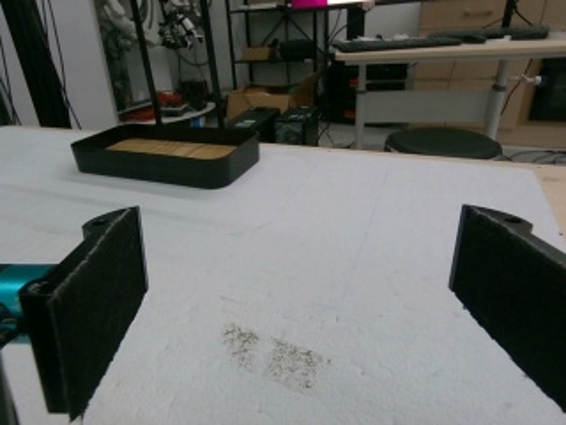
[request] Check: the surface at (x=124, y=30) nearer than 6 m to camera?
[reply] yes
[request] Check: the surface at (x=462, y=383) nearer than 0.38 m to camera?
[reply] yes
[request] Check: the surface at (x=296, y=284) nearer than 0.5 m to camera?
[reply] yes
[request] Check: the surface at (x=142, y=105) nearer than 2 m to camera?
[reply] no
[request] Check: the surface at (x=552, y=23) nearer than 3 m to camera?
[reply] yes
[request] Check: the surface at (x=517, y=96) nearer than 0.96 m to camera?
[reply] no
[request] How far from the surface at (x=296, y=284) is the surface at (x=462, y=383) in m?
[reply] 0.10 m
